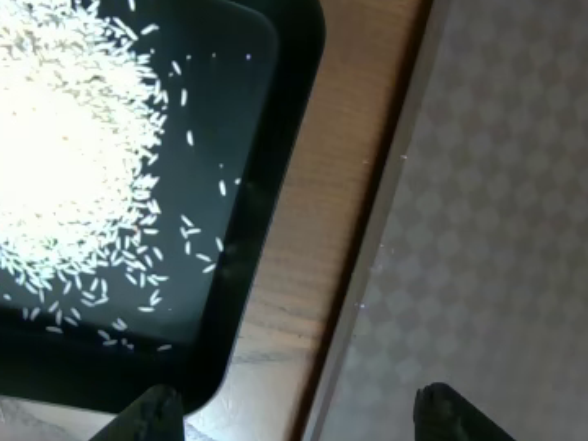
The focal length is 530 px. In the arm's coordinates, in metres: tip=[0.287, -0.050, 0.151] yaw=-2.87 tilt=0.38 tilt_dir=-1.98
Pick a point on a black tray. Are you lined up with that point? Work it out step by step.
Black tray: pixel (257, 28)
Spot straight below the gripper: (209, 243)
Gap right in the image: about 0.022 m
Gap up in the image: about 0.097 m
Image right, in the arm's axes = (cos(yaw), sin(yaw)) = (cos(-2.87), sin(-2.87)) = (-0.963, -0.268)
Image up, in the arm's axes = (-sin(yaw), cos(yaw)) = (0.268, -0.963)
Move = gap right * image right + gap up * image up = 0.022 * (-0.963, -0.268) + 0.097 * (0.268, -0.963) = (0.005, -0.099) m
Target = tip + move = (0.287, -0.050) + (0.005, -0.099) = (0.292, -0.149) m
Distance to move = sqrt(0.005^2 + (-0.099)^2) = 0.099 m
Lined up (within 0.02 m)? 0.099 >= 0.02, so no
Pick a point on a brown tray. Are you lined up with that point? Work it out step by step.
Brown tray: pixel (552, 175)
Spot straight below the gripper: (209, 243)
Gap right in the image: about 0.181 m
Gap up in the image: about 0.030 m
Image right, in the arm's axes = (cos(yaw), sin(yaw)) = (cos(-2.87), sin(-2.87)) = (-0.963, -0.268)
Image up, in the arm's axes = (-sin(yaw), cos(yaw)) = (0.268, -0.963)
Move = gap right * image right + gap up * image up = 0.181 * (-0.963, -0.268) + 0.030 * (0.268, -0.963) = (-0.166, -0.077) m
Target = tip + move = (0.287, -0.050) + (-0.166, -0.077) = (0.121, -0.127) m
Distance to move = sqrt((-0.166)^2 + (-0.077)^2) = 0.183 m
Lined up (within 0.02 m)? 0.183 >= 0.02, so no
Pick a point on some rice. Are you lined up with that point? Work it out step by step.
Rice: pixel (30, 124)
Spot straight below the gripper: (209, 243)
Gap right in the image: about -0.073 m
Gap up in the image: about 0.054 m
Image right, in the arm's axes = (cos(yaw), sin(yaw)) = (cos(-2.87), sin(-2.87)) = (-0.963, -0.268)
Image up, in the arm's axes = (-sin(yaw), cos(yaw)) = (0.268, -0.963)
Move = gap right * image right + gap up * image up = -0.073 * (-0.963, -0.268) + 0.054 * (0.268, -0.963) = (0.085, -0.032) m
Target = tip + move = (0.287, -0.050) + (0.085, -0.032) = (0.372, -0.082) m
Distance to move = sqrt(0.085^2 + (-0.032)^2) = 0.091 m
Lined up (within 0.02 m)? 0.091 >= 0.02, so no
